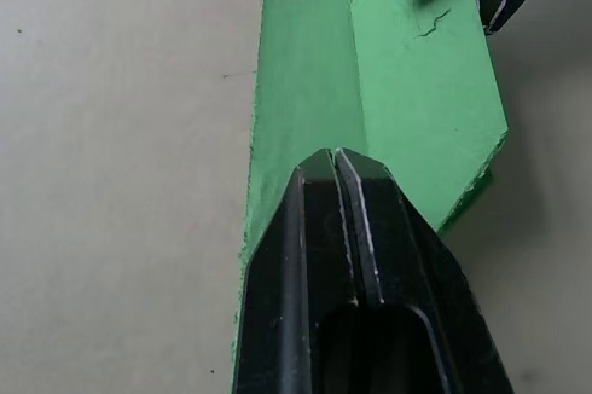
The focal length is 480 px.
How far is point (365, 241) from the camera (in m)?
0.06
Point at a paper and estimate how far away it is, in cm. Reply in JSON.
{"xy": [371, 70], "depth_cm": 14.7}
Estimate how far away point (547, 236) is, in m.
0.13
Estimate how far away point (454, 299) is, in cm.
6.1
